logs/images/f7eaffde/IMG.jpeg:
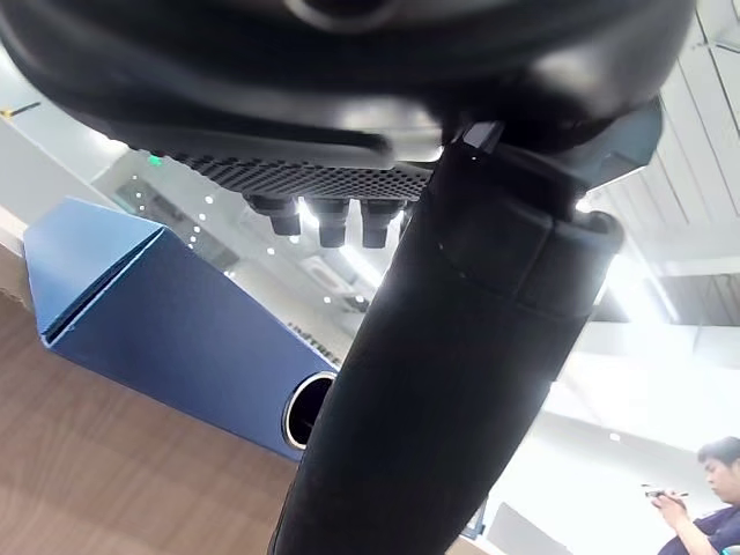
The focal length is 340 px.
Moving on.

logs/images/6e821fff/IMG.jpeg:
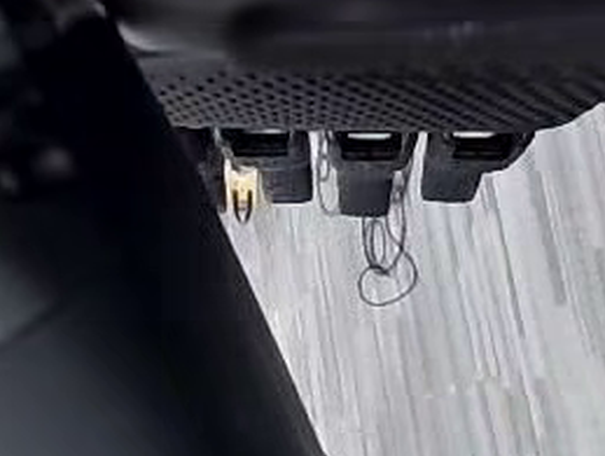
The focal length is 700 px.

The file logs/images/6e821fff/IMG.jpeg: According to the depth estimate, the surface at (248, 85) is 72 mm from the camera.
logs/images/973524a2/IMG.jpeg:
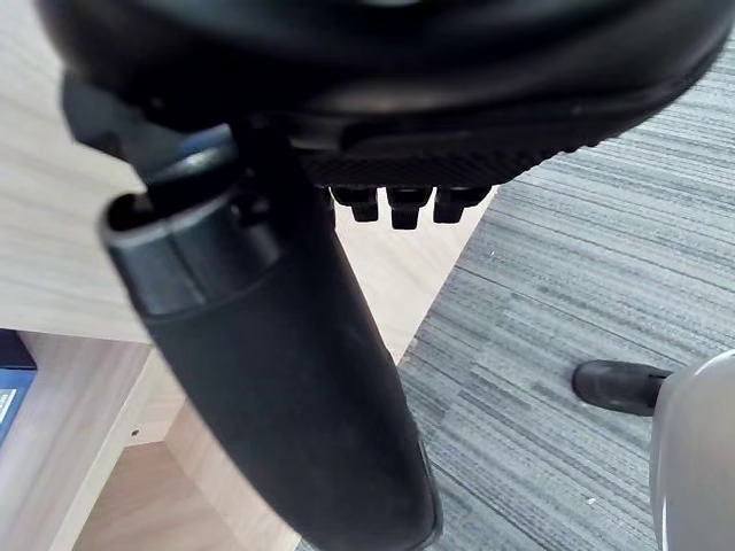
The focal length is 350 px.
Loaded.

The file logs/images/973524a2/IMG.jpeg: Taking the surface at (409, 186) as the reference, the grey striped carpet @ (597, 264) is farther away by 458 mm.
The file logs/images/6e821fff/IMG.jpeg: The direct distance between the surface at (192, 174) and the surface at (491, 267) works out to 1497 mm.
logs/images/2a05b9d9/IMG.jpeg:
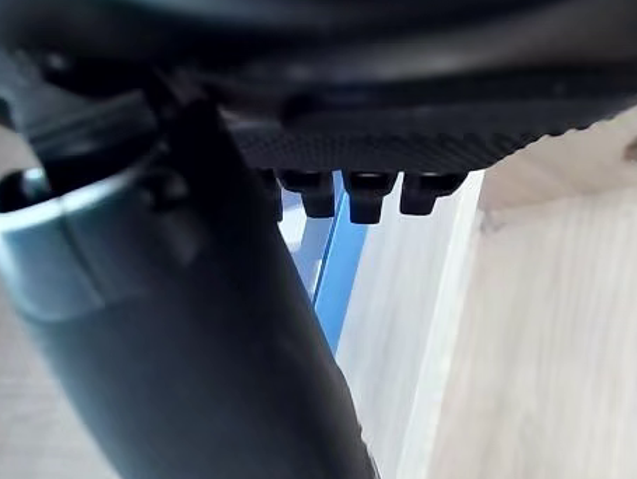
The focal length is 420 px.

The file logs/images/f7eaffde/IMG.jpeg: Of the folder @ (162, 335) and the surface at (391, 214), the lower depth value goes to the surface at (391, 214).
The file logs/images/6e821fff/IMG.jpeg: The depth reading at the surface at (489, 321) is 1513 mm.
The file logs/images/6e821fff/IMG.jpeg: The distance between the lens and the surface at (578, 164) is 1209 mm.
